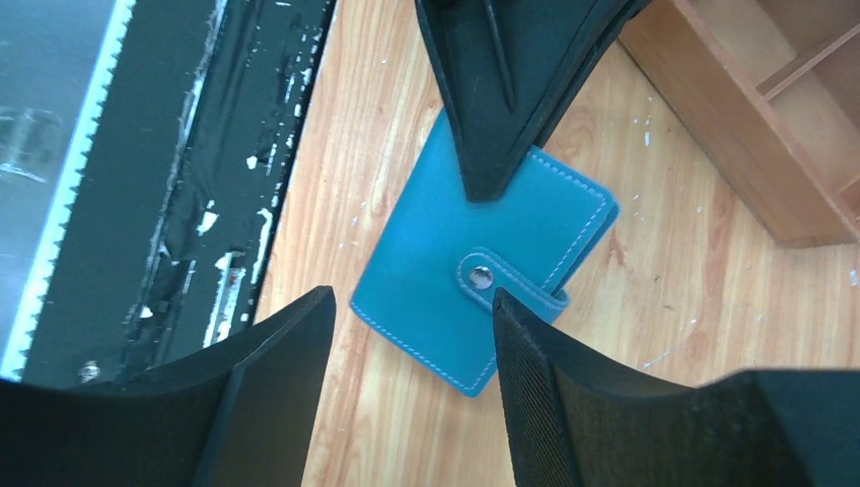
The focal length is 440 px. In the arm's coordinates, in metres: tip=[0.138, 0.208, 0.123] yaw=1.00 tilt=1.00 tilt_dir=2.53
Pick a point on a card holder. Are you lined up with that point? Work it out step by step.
Card holder: pixel (460, 249)
Going straight down, the gripper lands at: (407, 298)
Error right in the image ~ 0.021 m
Error up in the image ~ 0.019 m
Image right, in the arm's axes = (cos(yaw), sin(yaw)) = (cos(1.00), sin(1.00)) = (0.540, 0.841)
Image up, in the arm's axes = (-sin(yaw), cos(yaw)) = (-0.841, 0.540)
Move = error right * image right + error up * image up = 0.021 * (0.540, 0.841) + 0.019 * (-0.841, 0.540) = (-0.005, 0.028) m
Target = tip + move = (0.138, 0.208) + (-0.005, 0.028) = (0.133, 0.236) m
Distance to move = sqrt((-0.005)**2 + 0.028**2) = 0.028 m
Lined up (within 0.02 m)? 0.028 >= 0.02, so no
